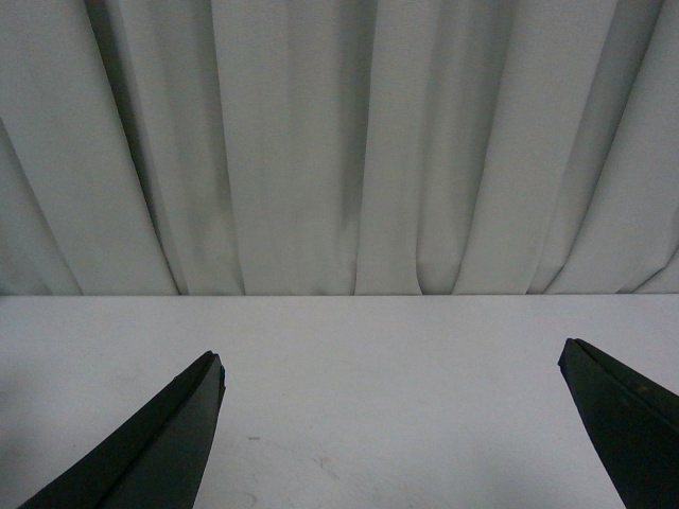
white curtain visible	Yes
